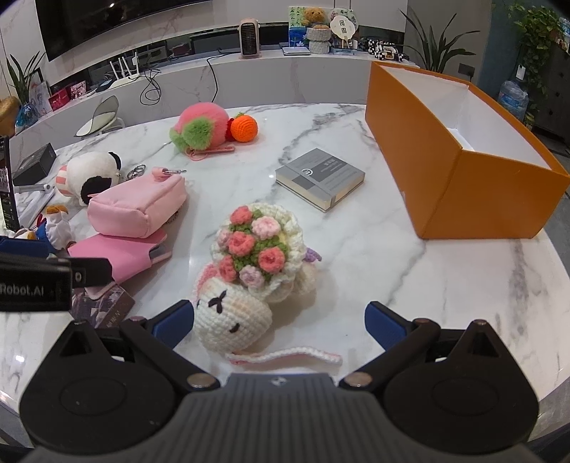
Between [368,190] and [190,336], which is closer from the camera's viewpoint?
[190,336]

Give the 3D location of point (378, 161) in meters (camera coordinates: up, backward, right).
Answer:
(0.113, -0.355, 0.140)

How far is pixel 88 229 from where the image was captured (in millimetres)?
296

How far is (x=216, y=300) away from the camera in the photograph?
0.171 m

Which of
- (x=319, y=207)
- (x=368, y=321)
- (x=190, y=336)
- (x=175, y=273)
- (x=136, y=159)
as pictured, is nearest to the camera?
(x=368, y=321)

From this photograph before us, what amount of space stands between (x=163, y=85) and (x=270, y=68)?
60.9 centimetres

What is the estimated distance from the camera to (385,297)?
0.226m

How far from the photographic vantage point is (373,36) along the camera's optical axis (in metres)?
1.275

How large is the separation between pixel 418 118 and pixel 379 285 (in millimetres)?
182

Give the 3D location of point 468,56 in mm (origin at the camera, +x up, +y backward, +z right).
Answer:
(1403, -1279, 1433)

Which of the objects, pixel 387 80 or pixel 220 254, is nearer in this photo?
pixel 220 254

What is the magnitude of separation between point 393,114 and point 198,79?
1.315 m

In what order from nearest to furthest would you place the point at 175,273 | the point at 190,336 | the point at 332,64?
the point at 190,336 → the point at 175,273 → the point at 332,64

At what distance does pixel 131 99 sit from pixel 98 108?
268 mm

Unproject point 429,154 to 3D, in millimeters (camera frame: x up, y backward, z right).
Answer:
(87, -228, 149)

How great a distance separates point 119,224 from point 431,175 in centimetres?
30.9

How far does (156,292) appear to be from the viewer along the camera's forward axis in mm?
237

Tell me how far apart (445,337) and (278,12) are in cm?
174.6

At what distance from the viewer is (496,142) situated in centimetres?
31.4

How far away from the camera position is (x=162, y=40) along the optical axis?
3.921 ft

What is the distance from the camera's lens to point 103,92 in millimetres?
1162

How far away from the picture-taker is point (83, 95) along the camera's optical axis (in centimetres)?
126.4

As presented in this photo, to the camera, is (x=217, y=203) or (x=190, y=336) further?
(x=217, y=203)
